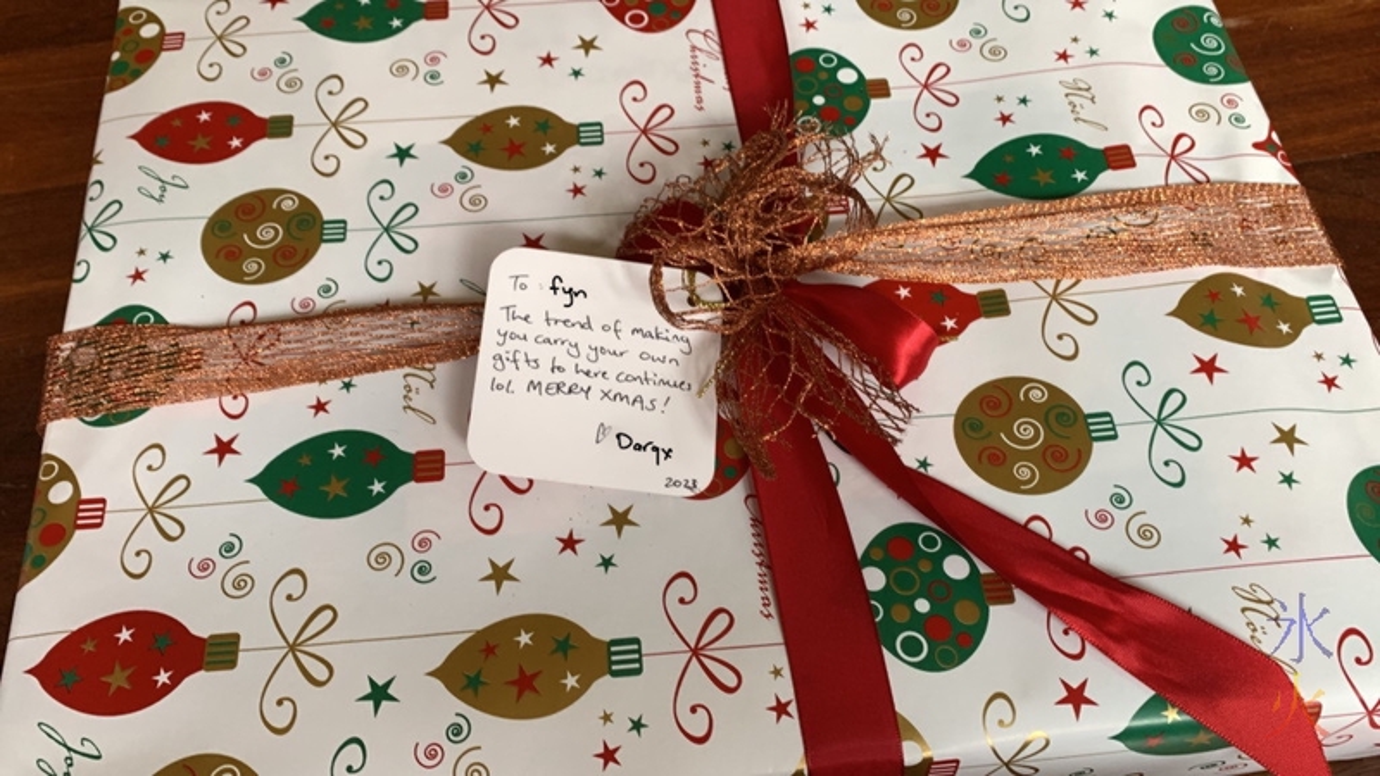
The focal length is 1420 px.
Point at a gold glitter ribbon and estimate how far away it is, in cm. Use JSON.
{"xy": [723, 268], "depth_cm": 39.2}
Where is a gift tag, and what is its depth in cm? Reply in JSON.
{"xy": [590, 378], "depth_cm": 39.5}
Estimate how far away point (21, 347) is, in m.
0.489
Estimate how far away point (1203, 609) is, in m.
0.380
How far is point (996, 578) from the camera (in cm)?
38.4
